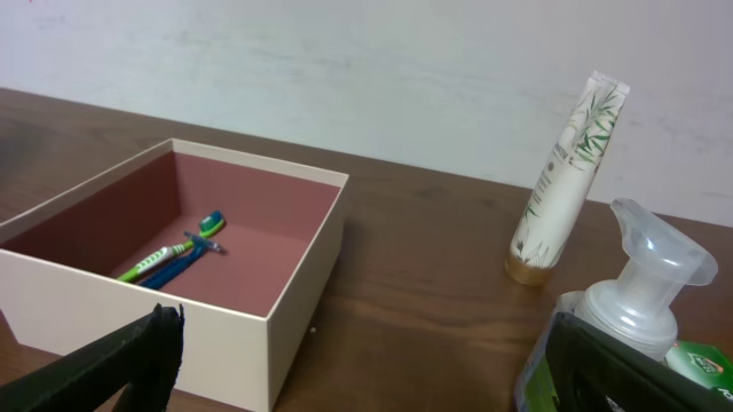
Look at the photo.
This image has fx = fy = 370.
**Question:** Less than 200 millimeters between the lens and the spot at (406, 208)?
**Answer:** No.

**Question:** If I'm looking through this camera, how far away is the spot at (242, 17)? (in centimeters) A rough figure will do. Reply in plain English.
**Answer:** The estimated depth of the spot at (242, 17) from the camera is 55 centimeters.

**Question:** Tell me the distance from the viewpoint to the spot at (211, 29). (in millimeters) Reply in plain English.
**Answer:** From where the picture was taken, the spot at (211, 29) is about 564 millimeters away.

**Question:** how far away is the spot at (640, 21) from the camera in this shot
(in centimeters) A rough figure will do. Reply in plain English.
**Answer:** Relative to the camera, the spot at (640, 21) sits at a depth of 45 centimeters.

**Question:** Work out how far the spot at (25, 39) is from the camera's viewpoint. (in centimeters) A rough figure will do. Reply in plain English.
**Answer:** The camera is separated from the spot at (25, 39) by 63 centimeters.

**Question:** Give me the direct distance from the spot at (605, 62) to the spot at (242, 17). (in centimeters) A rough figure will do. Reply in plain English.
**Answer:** Taking depth into account, the spot at (605, 62) and the spot at (242, 17) are 51 centimeters apart.

